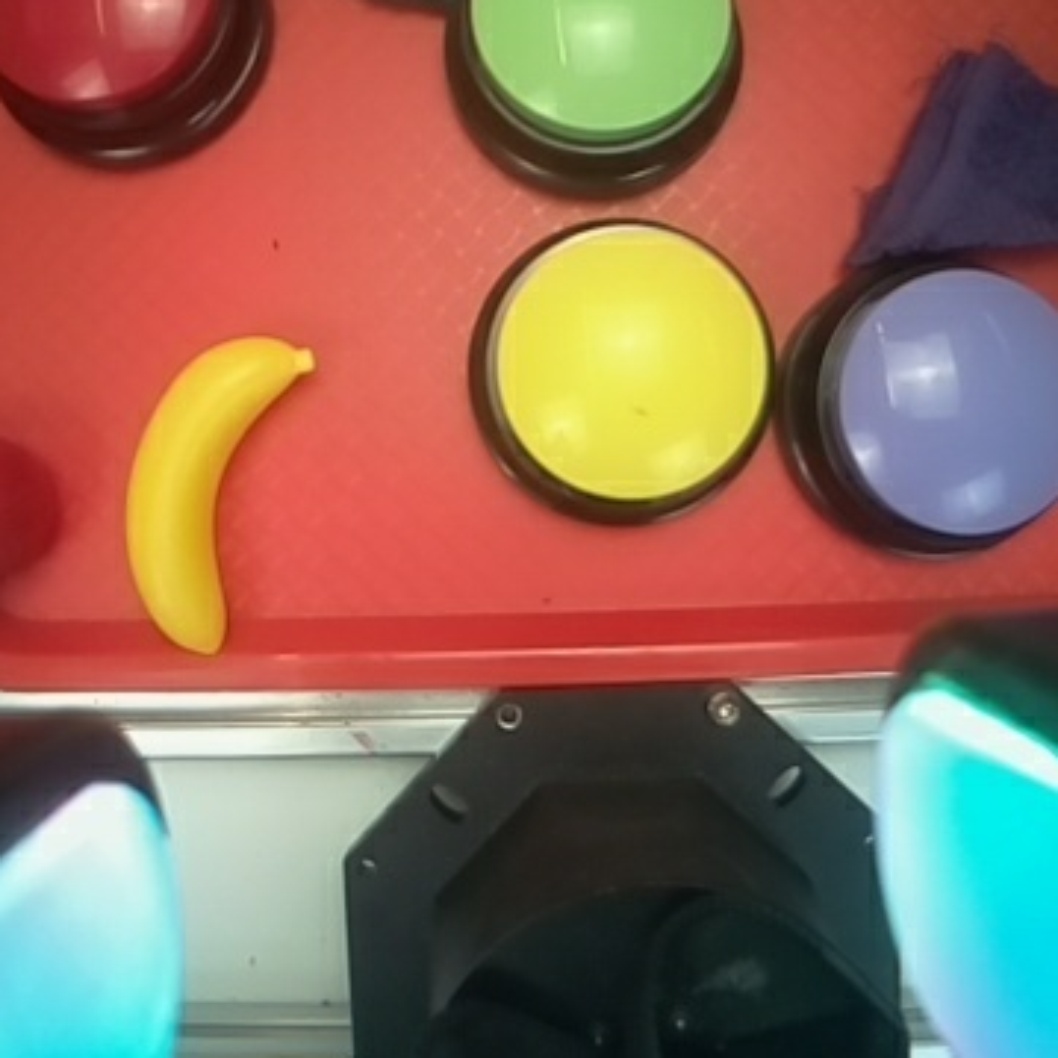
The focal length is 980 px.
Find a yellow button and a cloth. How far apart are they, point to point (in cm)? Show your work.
Yellow button: pixel (629, 343), depth ≈ 24.6 cm
Cloth: pixel (1015, 160), depth ≈ 27.1 cm
Offset in the image plane ≈ 12.5 cm
Depth offset = 27.1 − 24.6 = 2.5 cm
Distance = √(offset in the image plane² + depth offset²) = √(12.5² + 2.5²) = 12.7 cm
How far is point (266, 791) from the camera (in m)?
0.274
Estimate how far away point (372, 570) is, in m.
0.276
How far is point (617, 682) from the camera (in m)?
0.262
